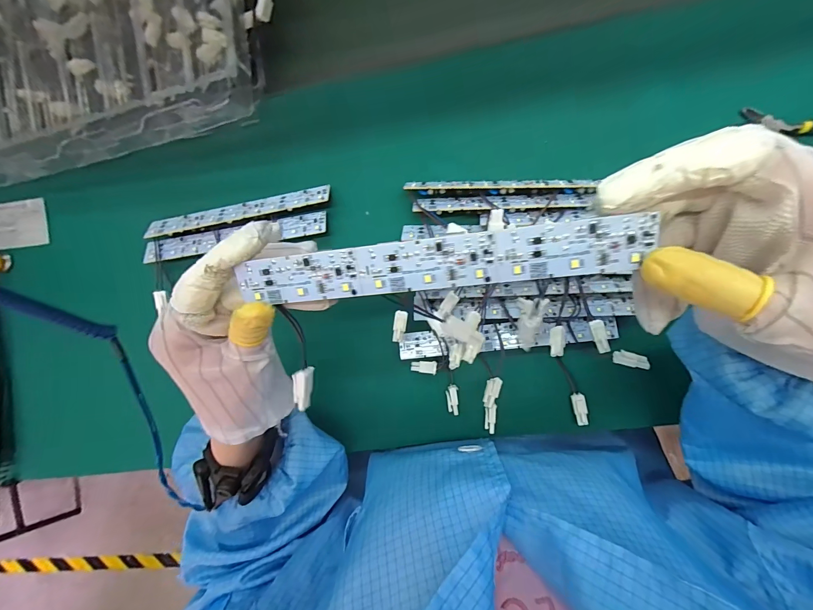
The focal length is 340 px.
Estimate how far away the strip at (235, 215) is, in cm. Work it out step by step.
Edges: (144, 232), (330, 193)
True span ≈ 18.7 cm
Apparent span = √((330 − 144)² + (232 − 193)²) = 190 px
Depth = focal length × true span ÷ apparent span = 340 × 18.7 ÷ 190 = 33.5 cm
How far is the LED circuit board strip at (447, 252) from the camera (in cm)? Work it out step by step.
Edges: (237, 278), (656, 241)
True span ≈ 19.4 cm
Apparent span = √((656 − 237)² + (278 − 241)²) = 421 px
Depth = focal length × true span ÷ apparent span = 340 × 19.4 ÷ 421 = 15.7 cm
